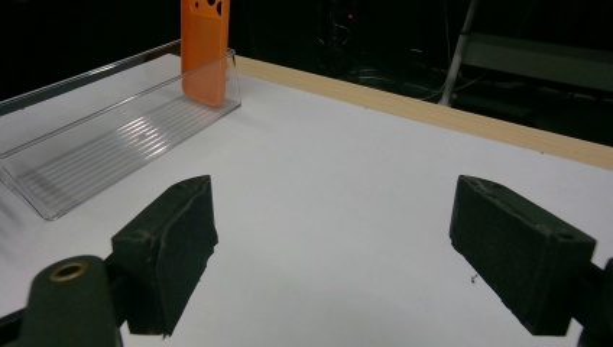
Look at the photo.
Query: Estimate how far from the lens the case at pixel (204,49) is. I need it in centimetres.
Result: roughly 40 cm
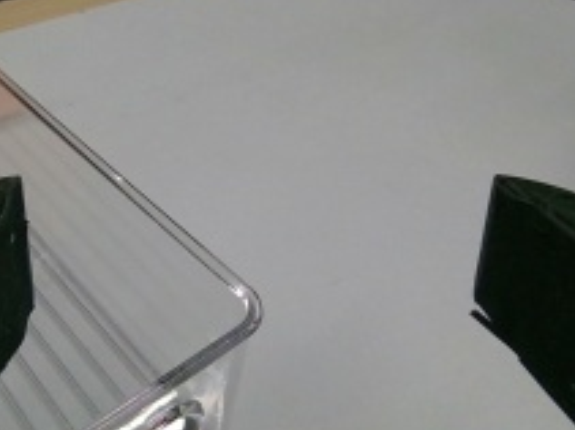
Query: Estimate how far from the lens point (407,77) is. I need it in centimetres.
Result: roughly 41 cm
